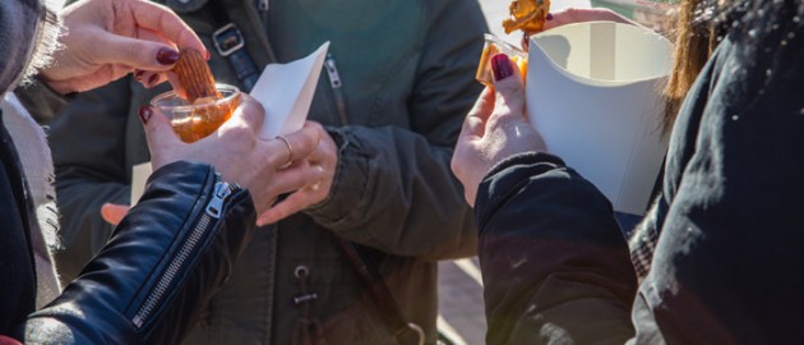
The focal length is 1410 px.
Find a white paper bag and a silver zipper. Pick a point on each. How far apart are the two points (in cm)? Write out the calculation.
White paper bag: at (273, 99), depth ≈ 122.2 cm
Silver zipper: at (185, 251), depth ≈ 97.5 cm
Difference across the image ≈ 12.4 cm
Depth difference = 122.2 - 97.5 = 24.7 cm
Distance = √(difference across the image² + depth difference²) = √(12.4² + 24.7²) = 27.6 cm
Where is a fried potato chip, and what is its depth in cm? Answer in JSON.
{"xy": [195, 76], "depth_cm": 118.8}
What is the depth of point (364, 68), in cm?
134.8
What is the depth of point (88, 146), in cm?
134.8
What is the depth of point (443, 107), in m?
1.367
